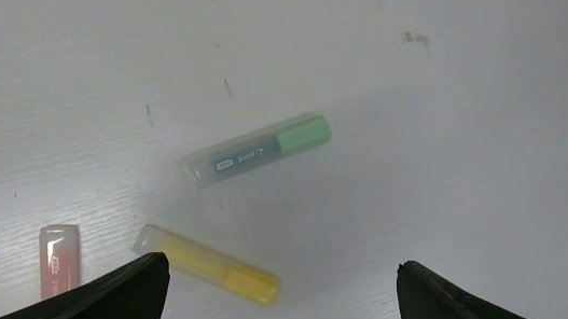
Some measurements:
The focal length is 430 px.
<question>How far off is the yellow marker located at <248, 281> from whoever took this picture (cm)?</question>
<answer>33.4 centimetres</answer>
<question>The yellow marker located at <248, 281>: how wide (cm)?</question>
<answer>2.4 centimetres</answer>
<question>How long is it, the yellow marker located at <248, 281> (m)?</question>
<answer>0.119 metres</answer>
